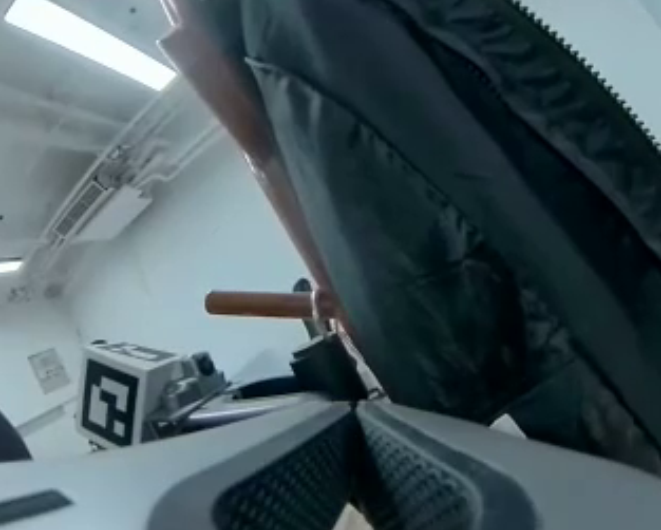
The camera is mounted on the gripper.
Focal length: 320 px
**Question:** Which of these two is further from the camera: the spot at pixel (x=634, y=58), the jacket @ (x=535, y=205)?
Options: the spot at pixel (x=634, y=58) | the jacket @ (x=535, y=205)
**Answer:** the spot at pixel (x=634, y=58)

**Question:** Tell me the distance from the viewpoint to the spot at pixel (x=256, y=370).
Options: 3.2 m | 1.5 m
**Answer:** 3.2 m

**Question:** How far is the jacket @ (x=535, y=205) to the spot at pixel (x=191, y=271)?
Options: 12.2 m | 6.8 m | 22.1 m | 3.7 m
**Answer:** 3.7 m

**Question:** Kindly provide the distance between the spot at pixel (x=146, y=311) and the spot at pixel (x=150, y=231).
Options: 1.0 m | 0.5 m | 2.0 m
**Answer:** 1.0 m

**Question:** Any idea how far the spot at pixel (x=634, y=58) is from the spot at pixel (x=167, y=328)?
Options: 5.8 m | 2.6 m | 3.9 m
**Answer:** 5.8 m

